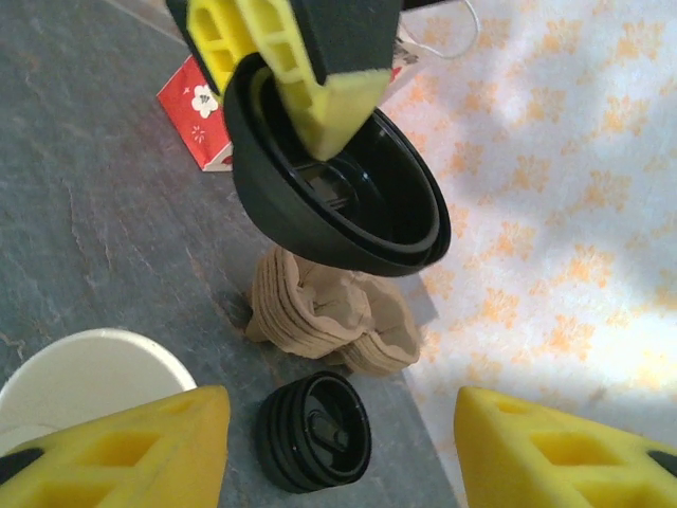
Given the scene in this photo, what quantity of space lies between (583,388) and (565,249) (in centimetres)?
17.5

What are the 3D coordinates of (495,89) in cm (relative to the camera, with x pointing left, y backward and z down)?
(-22.4, -60.2, -23.6)

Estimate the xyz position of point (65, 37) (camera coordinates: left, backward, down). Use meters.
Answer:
(0.288, -0.425, -0.221)

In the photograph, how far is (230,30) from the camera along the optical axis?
135mm

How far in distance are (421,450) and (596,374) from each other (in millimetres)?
237

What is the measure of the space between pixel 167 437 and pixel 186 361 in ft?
0.980

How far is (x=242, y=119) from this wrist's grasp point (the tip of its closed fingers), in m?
0.076

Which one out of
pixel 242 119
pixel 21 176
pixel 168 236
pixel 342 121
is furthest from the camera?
pixel 168 236

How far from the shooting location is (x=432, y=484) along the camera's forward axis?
51.7 cm

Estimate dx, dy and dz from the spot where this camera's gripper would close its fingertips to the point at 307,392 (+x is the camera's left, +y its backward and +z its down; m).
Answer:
(0.029, -0.240, 0.079)

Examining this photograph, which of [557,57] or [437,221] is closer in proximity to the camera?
[437,221]

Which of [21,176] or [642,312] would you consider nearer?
[21,176]

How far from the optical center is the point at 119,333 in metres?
0.196

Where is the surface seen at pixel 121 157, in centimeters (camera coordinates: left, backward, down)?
(21.6, -40.1, -9.1)

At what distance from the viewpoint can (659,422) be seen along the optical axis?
463 mm

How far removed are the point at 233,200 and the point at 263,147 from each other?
0.413 m

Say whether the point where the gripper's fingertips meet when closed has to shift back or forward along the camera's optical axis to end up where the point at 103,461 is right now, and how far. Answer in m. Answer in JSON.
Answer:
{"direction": "back", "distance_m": 0.024}

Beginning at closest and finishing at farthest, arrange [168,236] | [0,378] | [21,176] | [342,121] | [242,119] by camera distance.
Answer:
[242,119]
[342,121]
[0,378]
[21,176]
[168,236]

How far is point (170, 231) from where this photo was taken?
401 mm

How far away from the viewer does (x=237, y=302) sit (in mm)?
421

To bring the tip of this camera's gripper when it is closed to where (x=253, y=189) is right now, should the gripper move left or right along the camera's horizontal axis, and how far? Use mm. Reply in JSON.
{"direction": "left", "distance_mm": 25}

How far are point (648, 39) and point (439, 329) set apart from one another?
0.455m

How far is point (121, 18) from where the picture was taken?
1.694ft

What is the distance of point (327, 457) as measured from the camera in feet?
1.116

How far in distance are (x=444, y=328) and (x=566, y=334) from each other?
16.0 cm

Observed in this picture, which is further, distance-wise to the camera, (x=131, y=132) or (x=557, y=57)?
(x=557, y=57)

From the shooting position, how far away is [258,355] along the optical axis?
406mm
